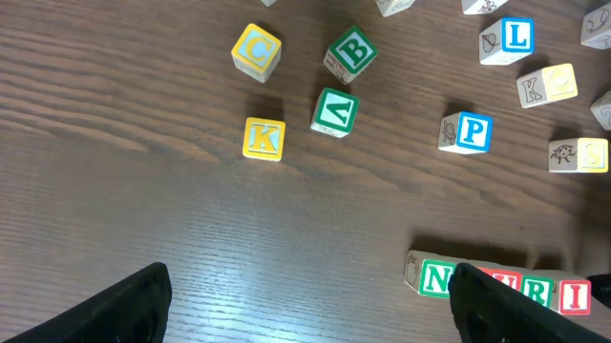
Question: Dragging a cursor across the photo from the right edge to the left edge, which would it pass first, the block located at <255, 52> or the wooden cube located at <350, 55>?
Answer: the wooden cube

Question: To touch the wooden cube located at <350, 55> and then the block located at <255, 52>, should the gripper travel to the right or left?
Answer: left

